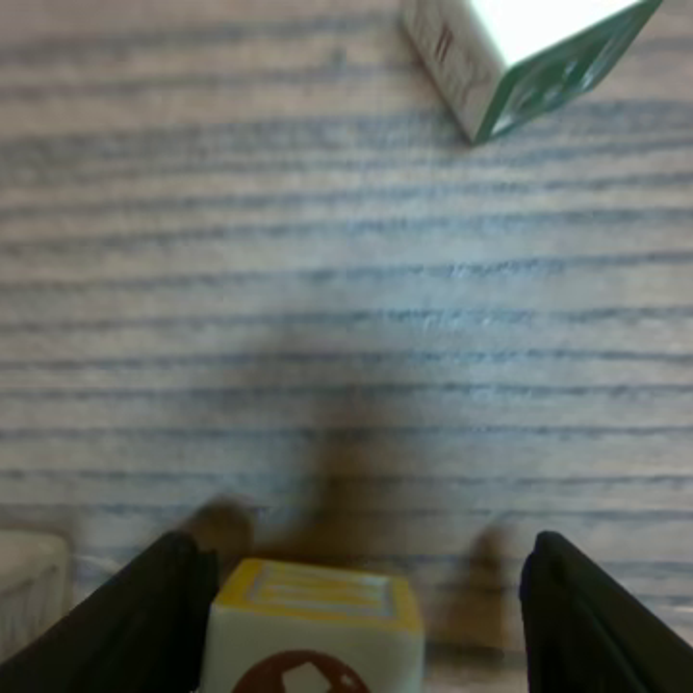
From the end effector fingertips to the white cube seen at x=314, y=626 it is 1.9 cm.
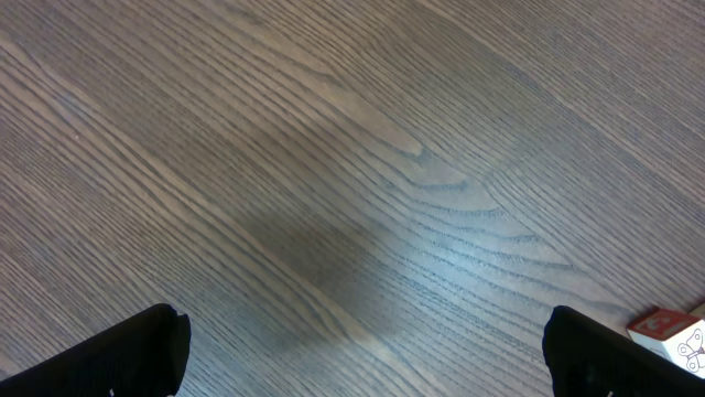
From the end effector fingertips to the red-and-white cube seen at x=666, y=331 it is 24.1 cm.
